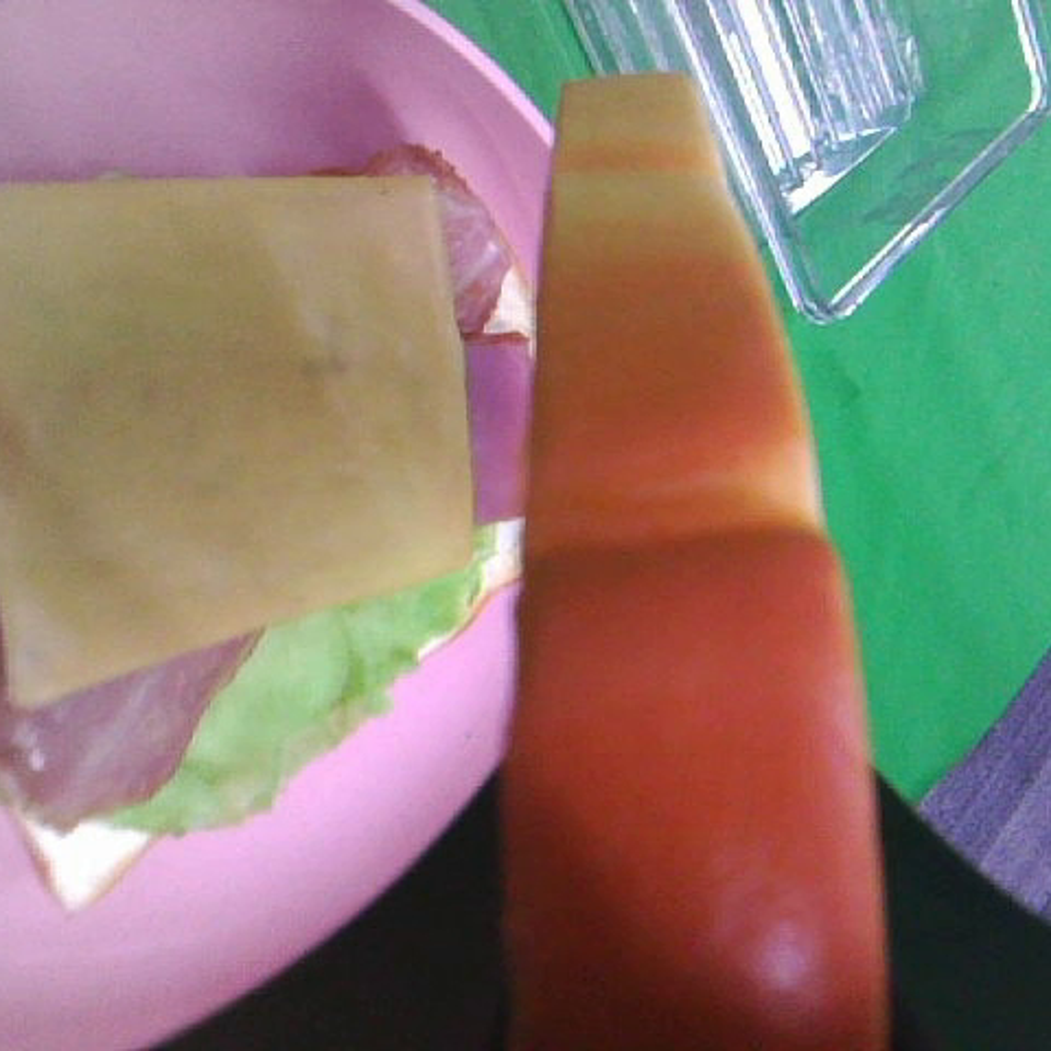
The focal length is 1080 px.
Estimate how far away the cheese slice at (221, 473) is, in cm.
19.0
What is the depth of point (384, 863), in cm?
23.9
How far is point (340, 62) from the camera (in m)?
0.220
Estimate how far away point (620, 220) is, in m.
0.099
